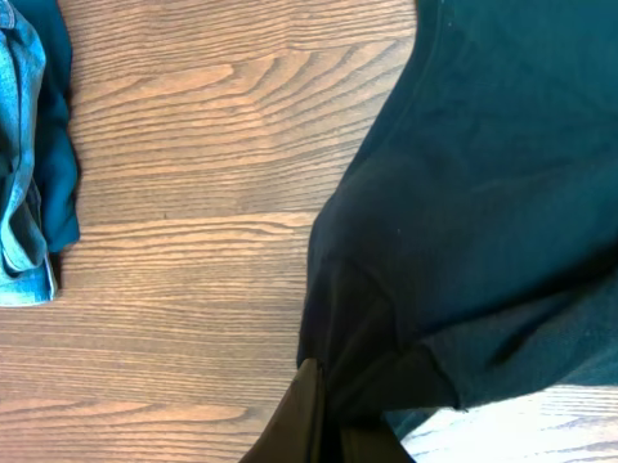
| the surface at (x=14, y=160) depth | 31.4 centimeters |
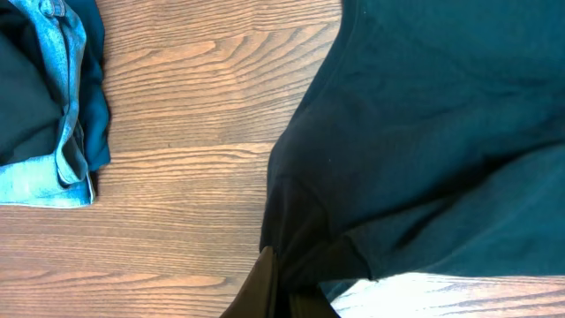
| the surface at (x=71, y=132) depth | 30.9 centimeters |
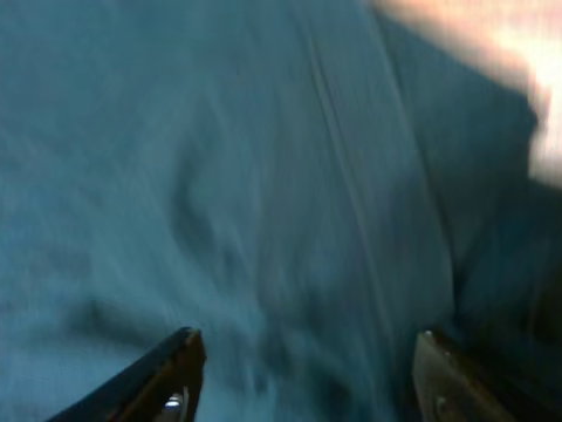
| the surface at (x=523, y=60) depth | 10.4 centimeters |
